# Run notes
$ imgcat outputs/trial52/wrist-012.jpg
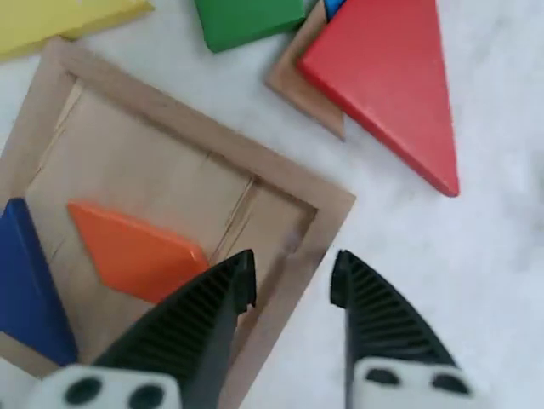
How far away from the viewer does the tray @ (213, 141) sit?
13.5 centimeters.
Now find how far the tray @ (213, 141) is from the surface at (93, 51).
5.5 centimeters.
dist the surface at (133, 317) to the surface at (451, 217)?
12.6 centimeters.
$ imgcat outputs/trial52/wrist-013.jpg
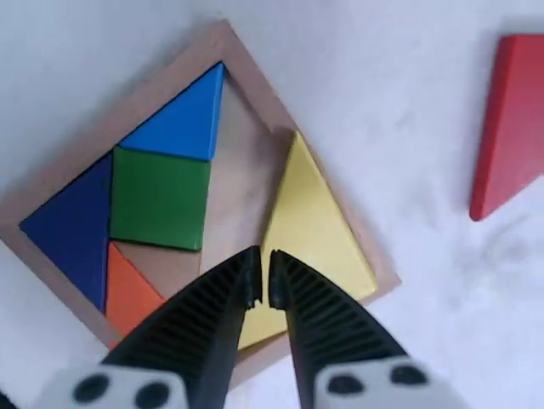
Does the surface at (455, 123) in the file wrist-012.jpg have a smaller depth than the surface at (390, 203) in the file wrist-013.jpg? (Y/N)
Y.
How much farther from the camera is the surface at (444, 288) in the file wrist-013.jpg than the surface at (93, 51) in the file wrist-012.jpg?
2.8 centimeters.
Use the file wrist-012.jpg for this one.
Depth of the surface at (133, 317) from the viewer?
15.3 centimeters.
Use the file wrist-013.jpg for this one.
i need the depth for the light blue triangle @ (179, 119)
13.6 centimeters.
